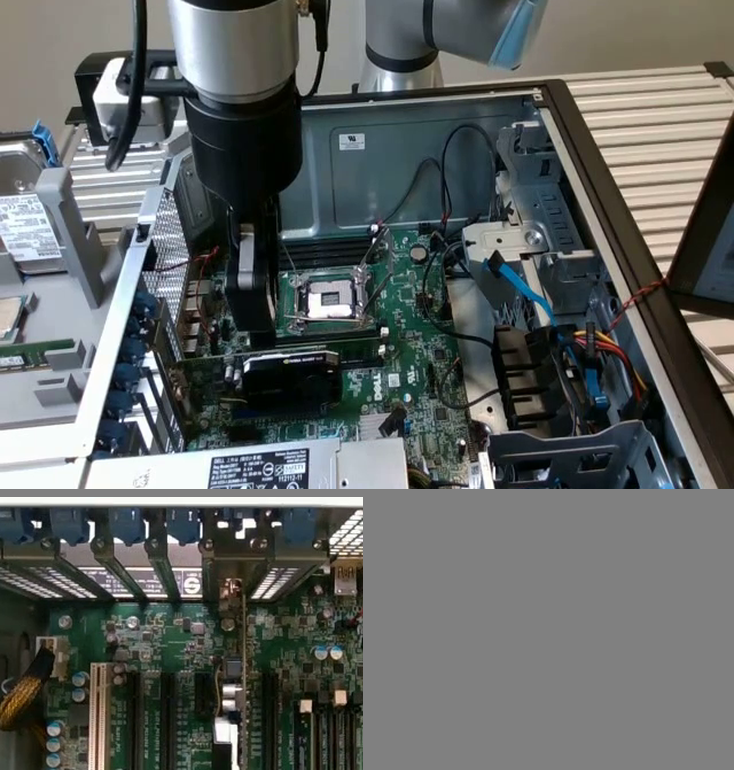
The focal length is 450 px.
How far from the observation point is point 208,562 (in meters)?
0.174

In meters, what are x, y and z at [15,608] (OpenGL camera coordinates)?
(-0.092, 0.014, -0.250)

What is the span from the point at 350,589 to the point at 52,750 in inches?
7.83

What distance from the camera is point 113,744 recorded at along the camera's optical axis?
27.2 cm

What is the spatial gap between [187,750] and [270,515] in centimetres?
15.8

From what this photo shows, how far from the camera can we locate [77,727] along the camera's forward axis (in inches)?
10.77

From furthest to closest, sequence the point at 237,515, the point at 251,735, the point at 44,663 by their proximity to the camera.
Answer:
the point at 251,735 > the point at 44,663 > the point at 237,515

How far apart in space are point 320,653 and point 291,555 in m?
0.114

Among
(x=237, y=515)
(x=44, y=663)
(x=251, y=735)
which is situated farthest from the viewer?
(x=251, y=735)

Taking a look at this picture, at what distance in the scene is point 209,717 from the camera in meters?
0.271

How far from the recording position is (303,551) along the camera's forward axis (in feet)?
0.544

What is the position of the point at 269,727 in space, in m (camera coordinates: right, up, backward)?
(0.053, -0.057, -0.266)

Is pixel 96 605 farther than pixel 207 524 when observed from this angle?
Yes

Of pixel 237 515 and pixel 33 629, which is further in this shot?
pixel 33 629

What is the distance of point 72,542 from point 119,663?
121mm

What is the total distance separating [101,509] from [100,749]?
0.485ft

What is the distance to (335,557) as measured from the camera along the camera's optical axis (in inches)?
9.47

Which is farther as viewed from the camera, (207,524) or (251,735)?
(251,735)

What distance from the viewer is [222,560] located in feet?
0.558

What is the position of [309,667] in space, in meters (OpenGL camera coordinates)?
(0.079, -0.021, -0.270)

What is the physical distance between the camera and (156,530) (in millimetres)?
168

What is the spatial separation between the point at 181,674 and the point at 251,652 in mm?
45

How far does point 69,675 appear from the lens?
0.908 ft
